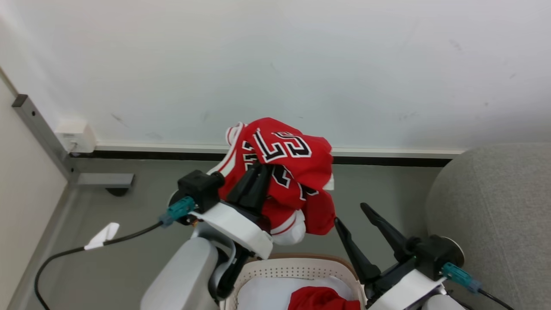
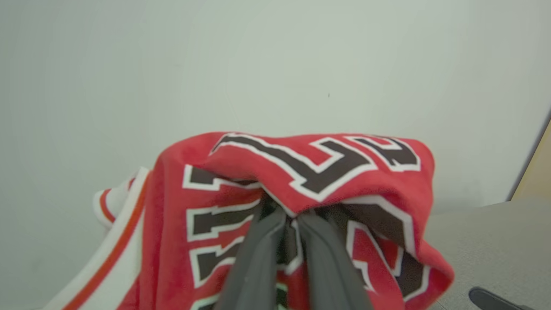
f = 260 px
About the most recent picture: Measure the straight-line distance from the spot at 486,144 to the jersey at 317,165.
1.365 meters.
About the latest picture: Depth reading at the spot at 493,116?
1.037 meters.
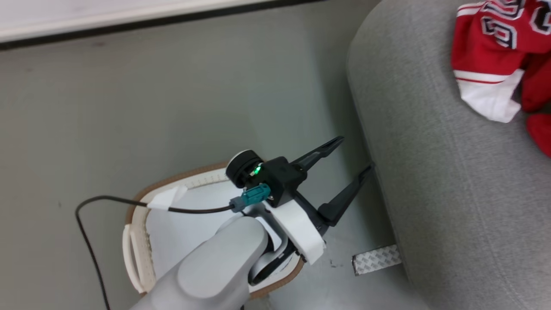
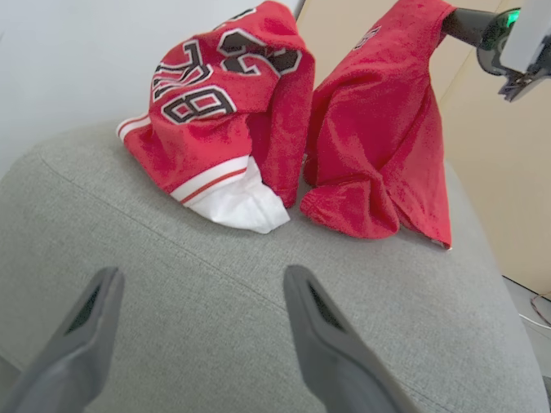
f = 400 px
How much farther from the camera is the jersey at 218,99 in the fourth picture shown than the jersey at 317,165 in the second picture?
0.237 meters.
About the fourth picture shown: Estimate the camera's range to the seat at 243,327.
0.292 meters.
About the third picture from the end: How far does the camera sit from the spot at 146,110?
0.507 meters.
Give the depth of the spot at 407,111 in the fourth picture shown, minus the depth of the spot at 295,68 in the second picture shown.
-0.214 meters.
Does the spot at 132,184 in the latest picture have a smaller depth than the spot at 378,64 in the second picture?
Yep.
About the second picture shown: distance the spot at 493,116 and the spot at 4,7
1.464 meters.
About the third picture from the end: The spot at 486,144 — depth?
1.097 meters.
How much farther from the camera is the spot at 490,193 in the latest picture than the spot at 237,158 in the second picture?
1.386 meters.
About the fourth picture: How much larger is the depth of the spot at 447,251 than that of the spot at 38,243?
0.120 meters.
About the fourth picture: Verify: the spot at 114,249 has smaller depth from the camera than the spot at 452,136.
Yep.
